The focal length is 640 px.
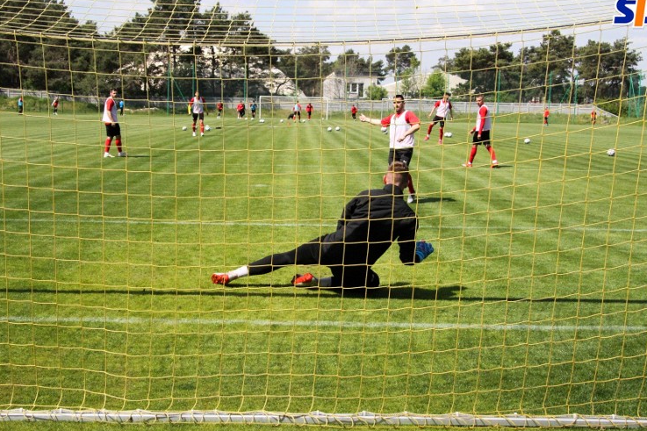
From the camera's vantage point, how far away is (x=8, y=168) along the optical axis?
15654mm

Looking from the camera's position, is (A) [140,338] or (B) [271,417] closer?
(B) [271,417]

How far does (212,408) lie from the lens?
418cm

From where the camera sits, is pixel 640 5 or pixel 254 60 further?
pixel 254 60

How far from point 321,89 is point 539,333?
2.81 metres

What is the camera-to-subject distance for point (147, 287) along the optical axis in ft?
21.6

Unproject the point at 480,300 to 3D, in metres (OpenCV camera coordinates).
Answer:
(1.55, 0.84, 6.32)

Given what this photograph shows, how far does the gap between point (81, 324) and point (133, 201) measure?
630 centimetres

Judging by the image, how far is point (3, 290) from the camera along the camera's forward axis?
628 centimetres

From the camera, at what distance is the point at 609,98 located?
5639 mm

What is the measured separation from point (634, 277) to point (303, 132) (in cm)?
2570

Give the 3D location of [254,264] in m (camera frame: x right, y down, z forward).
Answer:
(-0.70, 0.50, 6.41)

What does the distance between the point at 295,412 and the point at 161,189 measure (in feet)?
32.6

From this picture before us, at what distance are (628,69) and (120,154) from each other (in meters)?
16.0

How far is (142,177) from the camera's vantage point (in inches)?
591

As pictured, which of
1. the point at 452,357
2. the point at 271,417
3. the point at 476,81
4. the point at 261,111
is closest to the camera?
the point at 271,417

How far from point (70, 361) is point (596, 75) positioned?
4635mm

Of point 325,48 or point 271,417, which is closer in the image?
point 271,417

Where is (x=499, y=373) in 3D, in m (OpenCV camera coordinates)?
(1.32, 1.18, 4.79)

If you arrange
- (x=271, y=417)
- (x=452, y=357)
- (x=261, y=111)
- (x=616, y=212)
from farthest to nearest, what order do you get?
1. (x=616, y=212)
2. (x=261, y=111)
3. (x=452, y=357)
4. (x=271, y=417)

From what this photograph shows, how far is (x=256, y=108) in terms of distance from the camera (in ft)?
33.1

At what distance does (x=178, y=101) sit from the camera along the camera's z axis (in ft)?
19.6

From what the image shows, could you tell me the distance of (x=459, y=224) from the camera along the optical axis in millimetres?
10045
